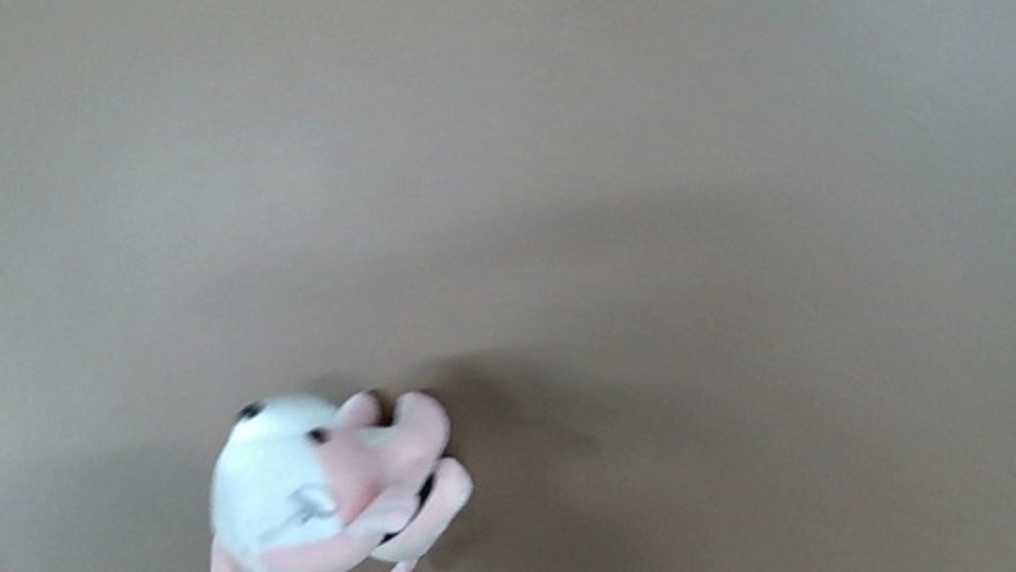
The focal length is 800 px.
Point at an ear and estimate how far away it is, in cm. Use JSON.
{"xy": [224, 570], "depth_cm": 50.5}
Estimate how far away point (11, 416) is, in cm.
74.1
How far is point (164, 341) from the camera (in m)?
0.650
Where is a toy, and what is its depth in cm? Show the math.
Position in the image: (325, 488)
Opposite edges: (330, 402), (343, 571)
Span in pixels = √((343 - 330)² + (571 - 402)²) = 169 px
Physical span ≈ 10.3 cm
Distance = focal length · physical span / span in pixels = 800 · 10.3 / 169 = 48.8 cm
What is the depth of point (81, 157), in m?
0.622
